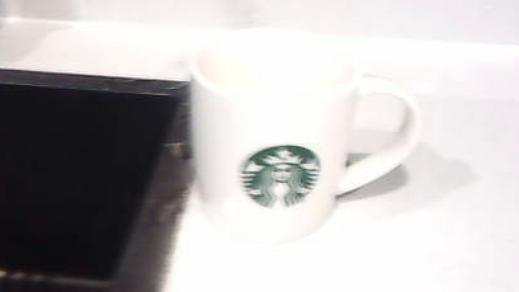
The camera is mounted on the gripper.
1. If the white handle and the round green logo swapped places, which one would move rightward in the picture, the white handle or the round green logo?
The round green logo
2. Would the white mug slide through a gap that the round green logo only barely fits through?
No
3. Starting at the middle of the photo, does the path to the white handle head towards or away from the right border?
Towards
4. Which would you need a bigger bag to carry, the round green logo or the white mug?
The white mug
